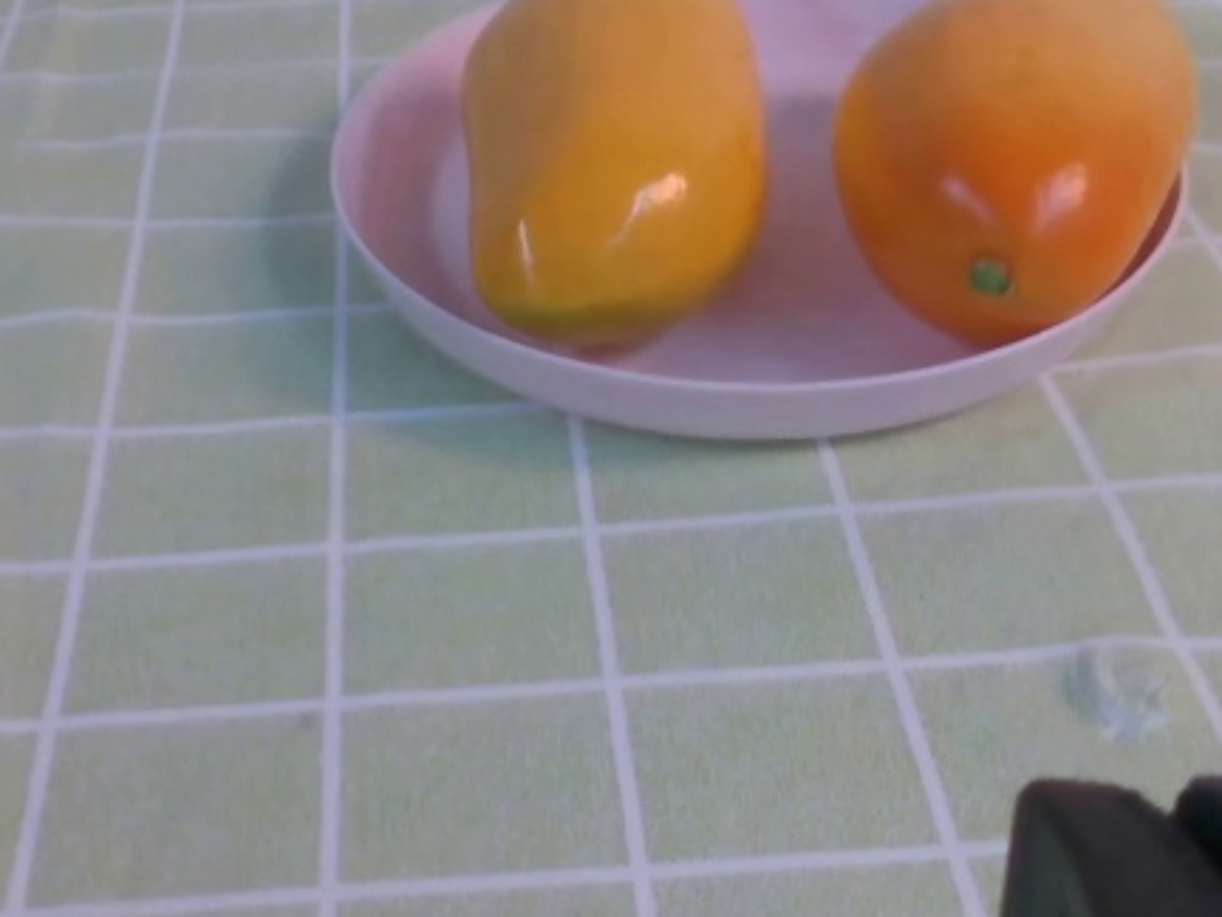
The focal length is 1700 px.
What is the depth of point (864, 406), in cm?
31.5
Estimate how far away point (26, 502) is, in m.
0.34
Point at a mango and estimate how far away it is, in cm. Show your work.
Pixel: (606, 83)
Endpoints: (467, 153), (763, 134)
Span in pixels = √((763 − 467)² + (153 − 134)²) = 297 px
Actual span ≈ 6.0 cm
Distance = focal length × actual span / span in pixels = 1700 × 6.0 / 297 = 34.3 cm
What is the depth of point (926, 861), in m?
0.26
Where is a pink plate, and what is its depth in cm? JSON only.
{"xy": [801, 352], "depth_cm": 36.0}
